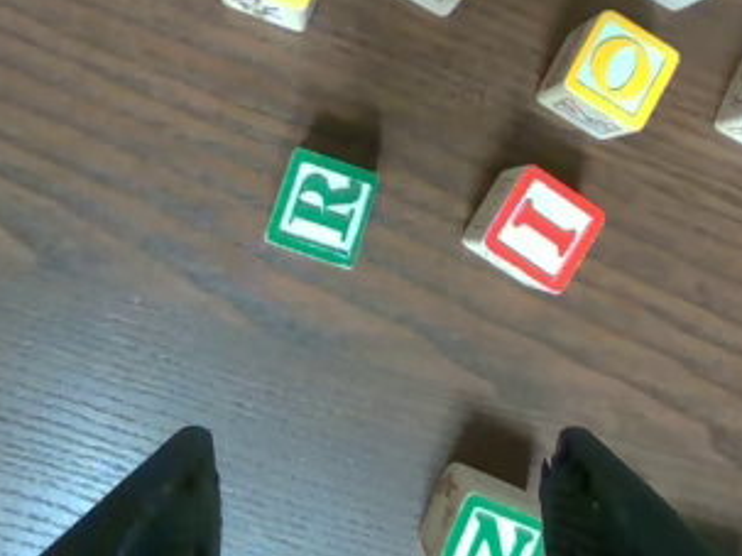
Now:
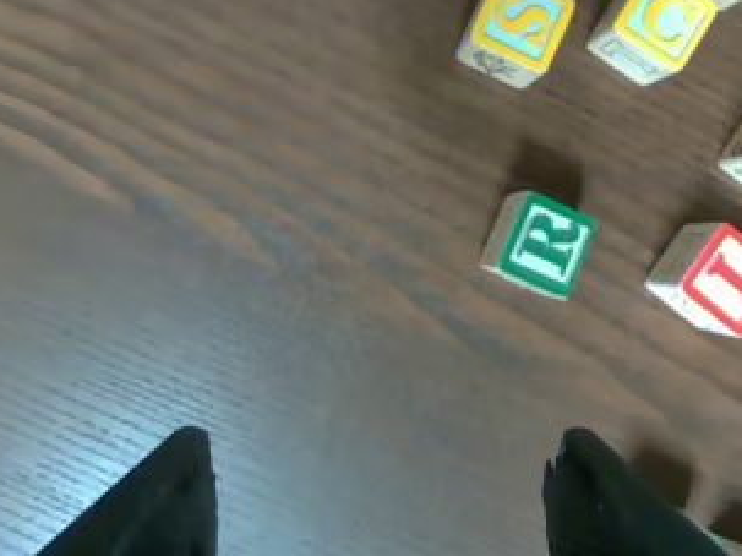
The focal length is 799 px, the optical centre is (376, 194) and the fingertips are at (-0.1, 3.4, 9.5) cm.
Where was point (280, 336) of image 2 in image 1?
[52, 339]
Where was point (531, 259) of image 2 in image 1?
[304, 225]
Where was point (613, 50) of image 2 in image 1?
out of view
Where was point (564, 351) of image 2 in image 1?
[375, 325]
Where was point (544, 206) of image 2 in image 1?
[317, 165]
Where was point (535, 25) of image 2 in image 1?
out of view
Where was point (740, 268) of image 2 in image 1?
[552, 214]
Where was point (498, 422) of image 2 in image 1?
[309, 413]
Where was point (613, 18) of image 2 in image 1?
out of view
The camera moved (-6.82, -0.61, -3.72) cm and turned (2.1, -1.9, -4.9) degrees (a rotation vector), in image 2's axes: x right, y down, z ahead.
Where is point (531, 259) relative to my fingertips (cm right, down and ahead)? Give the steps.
Match in image 1: (304, 225)
Lens distortion: small
With the camera's turn undone = (304, 225) rotated by (-2.1, 1.9, 4.9) degrees = (327, 249)
Disparity in x = 327 − 531 = -204 px
Pixels from centre = 327 − 376 = -49 px
Depth = (focal length × move right − pixels from centre × move ahead) / disparity = (799 × (-6.82) − (-49) × (-3.72)) / (-204) = (-5449.18 − 182.28) / (-204) = -5631.46 / (-204) = 27.6 cm
Right of the camera = (x − centre x) × depth / focal length = (531 − 376) × 27.6 / 799 = 5.4 cm
Down from the camera = (y − centre y) × depth / focal length = (259 − 194) × 27.6 / 799 = 2.2 cm
From the fingertips = (right, down, depth) − fingertips = (5.4, 2.2, 27.6) − (-0.1, 3.4, 9.5) = (5.5, -1.2, 18.1) cm
If I closed now, would that point be between the fingertips? no
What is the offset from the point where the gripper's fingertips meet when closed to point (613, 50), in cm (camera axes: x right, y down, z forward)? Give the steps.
Match in image 1: out of view, so can't triangulate
Depth by eye ≈ 29.9 cm
Right of the camera = (x − centre x) × depth / focal length = (613 − 376) × 29.9 / 799 = 8.9 cm
Down from the camera = (y − centre y) × depth / focal length = (50 − 194) × 29.9 / 799 = -5.4 cm
From the fingertips = (right, down, depth) − fingertips = (8.9, -5.4, 29.9) − (-0.1, 3.4, 9.5) = (9.0, -8.8, 20.4) cm
If I closed now, would that point be between the fingertips? no
